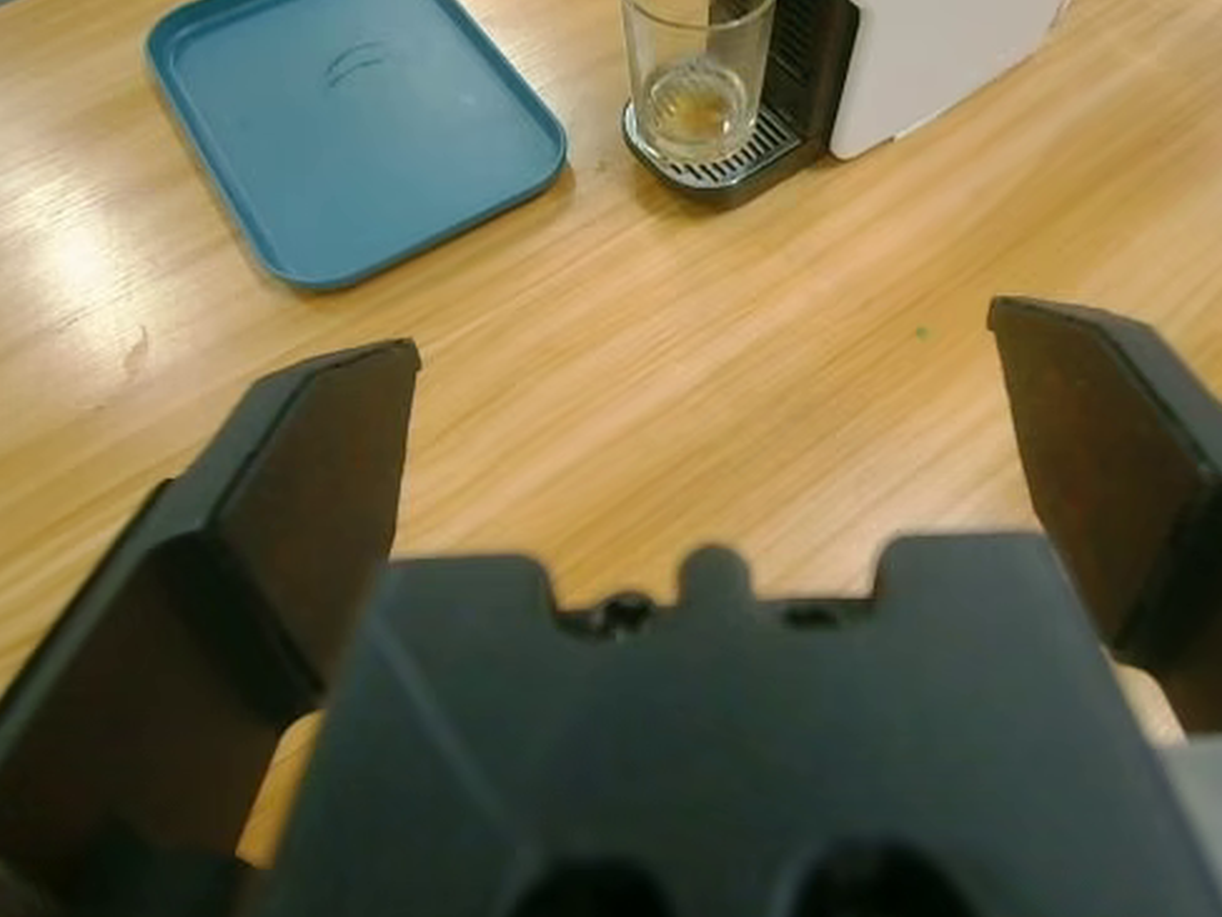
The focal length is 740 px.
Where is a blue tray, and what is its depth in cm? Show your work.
Pixel: (356, 121)
Edge pixels: (211, 174), (484, 38)
Size in the image = sqrt((484 - 211)**2 + (174 - 38)**2) = 305 px
Physical size ~ 17.1 cm
Distance from the camera = focal length * physical size / size in the image = 740 * 17.1 / 305 = 41.5 cm
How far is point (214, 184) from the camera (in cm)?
38.5
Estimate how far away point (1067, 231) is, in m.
0.409
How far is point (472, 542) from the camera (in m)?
0.320
